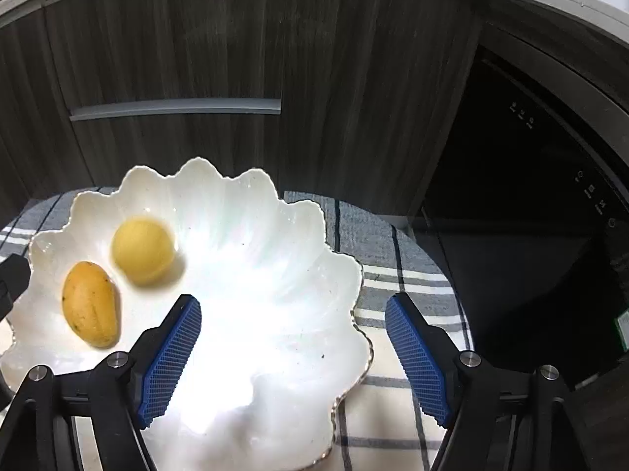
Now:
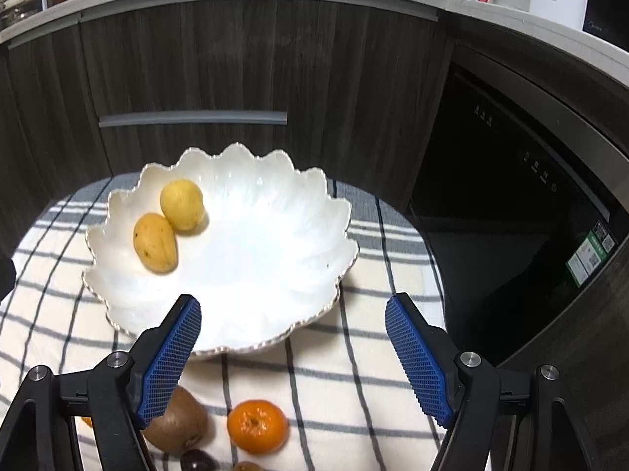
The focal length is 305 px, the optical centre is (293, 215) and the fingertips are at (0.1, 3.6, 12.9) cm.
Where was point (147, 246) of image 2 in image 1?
[75, 315]
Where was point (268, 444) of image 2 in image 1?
out of view
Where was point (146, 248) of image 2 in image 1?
[74, 318]
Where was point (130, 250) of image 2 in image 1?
[61, 315]
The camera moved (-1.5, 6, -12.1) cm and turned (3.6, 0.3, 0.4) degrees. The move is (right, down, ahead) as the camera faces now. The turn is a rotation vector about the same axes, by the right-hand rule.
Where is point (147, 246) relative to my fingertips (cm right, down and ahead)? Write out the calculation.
In image 1: (75, 315)
Lens distortion: too large to triangulate
Depth by eye ≈ 30.3 cm
Right of the camera ≈ -15.8 cm
Down from the camera ≈ 3.3 cm
From the fingertips = (right, down, depth) - fingertips = (-15.8, 3.3, 30.3) - (0.1, 3.6, 12.9) = (-15.9, -0.3, 17.4) cm
Between the fingers? no
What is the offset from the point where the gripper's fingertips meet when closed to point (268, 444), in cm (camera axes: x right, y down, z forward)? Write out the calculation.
In image 1: out of view, so can't triangulate
Depth by eye ≈ 18.0 cm
Right of the camera ≈ -1.9 cm
Down from the camera ≈ 17.1 cm
From the fingertips = (right, down, depth) - fingertips = (-1.9, 17.1, 18.0) - (0.1, 3.6, 12.9) = (-2.0, 13.5, 5.1) cm
Between the fingers? no
